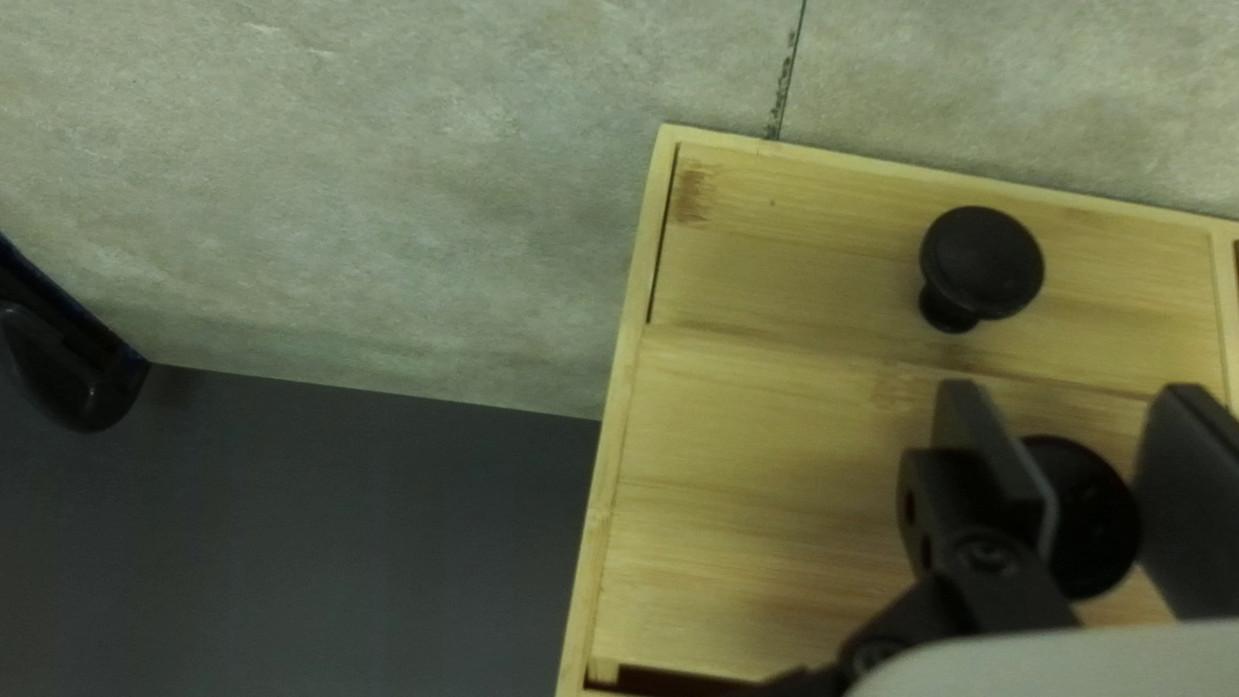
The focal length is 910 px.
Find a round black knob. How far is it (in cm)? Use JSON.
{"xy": [981, 250], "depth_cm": 21.5}
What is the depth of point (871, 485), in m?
0.183
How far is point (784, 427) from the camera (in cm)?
18.5
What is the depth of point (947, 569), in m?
0.113
